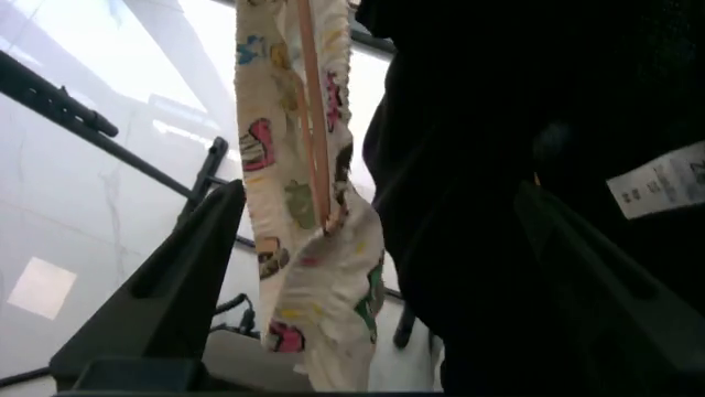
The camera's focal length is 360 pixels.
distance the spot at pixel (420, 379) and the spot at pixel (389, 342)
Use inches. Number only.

6.4

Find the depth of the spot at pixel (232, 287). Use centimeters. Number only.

126.0

